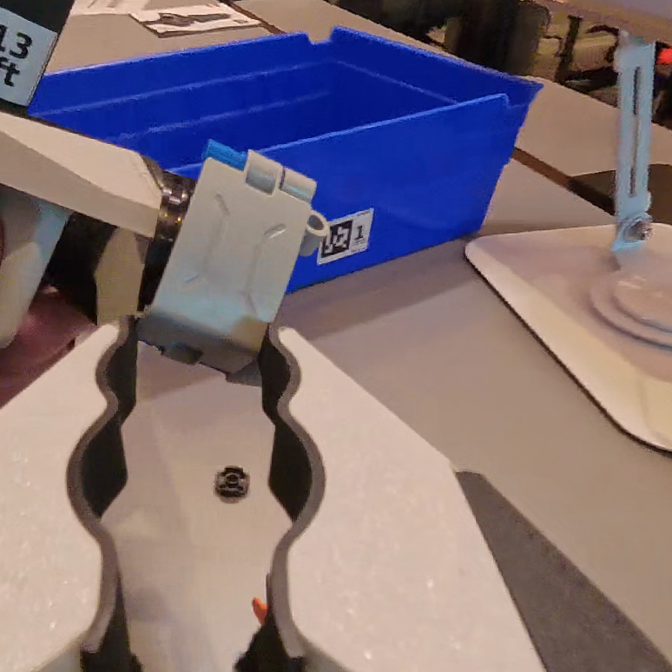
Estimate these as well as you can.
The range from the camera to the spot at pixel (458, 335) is forty-three centimetres.
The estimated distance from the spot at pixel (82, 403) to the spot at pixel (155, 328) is four centimetres.
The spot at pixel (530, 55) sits two hundred eighty centimetres from the camera.
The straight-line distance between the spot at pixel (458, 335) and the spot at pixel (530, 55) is two hundred sixty-two centimetres.
